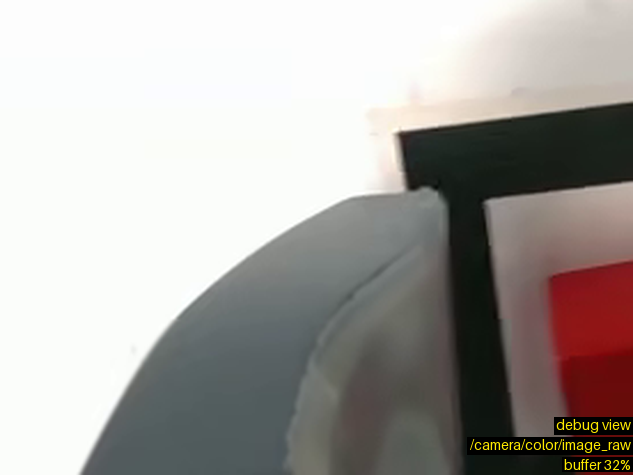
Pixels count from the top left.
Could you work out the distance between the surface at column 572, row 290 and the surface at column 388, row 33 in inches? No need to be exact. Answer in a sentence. Measured in 3D, the distance from the surface at column 572, row 290 to the surface at column 388, row 33 is 3 inches.
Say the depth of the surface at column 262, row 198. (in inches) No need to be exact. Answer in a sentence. The surface at column 262, row 198 has a depth from the camera of 8 inches.
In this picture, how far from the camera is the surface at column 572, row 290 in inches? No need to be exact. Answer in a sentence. The distance between the lens and the surface at column 572, row 290 is 8 inches.
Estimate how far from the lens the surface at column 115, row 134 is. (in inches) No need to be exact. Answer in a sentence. The image puts the surface at column 115, row 134 at a depth of 8 inches.
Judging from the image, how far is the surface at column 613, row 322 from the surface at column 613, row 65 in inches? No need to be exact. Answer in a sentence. distance from the surface at column 613, row 322 to the surface at column 613, row 65 is roughly 2 inches
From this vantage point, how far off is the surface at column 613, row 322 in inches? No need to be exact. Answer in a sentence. Relative to the camera, the surface at column 613, row 322 sits at a depth of 7 inches.
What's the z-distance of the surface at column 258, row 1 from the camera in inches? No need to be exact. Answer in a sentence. From the lens, the surface at column 258, row 1 is about 8 inches away.
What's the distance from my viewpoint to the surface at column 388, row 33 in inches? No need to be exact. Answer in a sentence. From the lens, the surface at column 388, row 33 is about 8 inches away.
